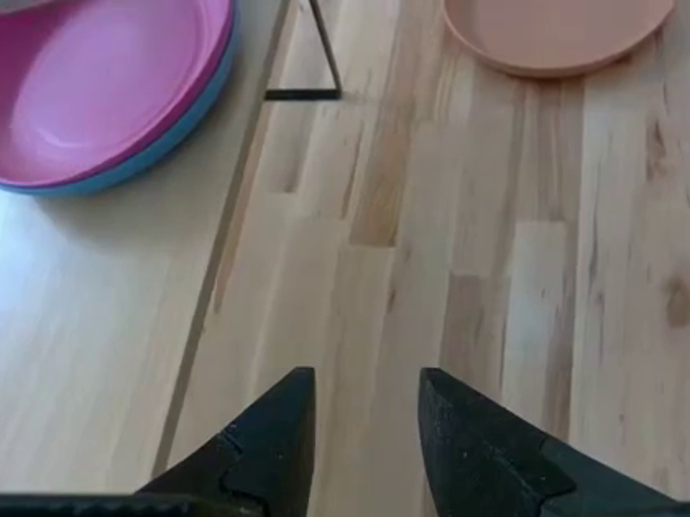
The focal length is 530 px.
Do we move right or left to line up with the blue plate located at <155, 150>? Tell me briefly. Hmm, left.
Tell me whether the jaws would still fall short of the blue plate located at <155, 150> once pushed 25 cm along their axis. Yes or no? no
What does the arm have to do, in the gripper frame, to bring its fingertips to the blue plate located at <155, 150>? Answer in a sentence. The gripper should go 10.2 cm to the left, 3.4 cm up and 19.8 cm forward.
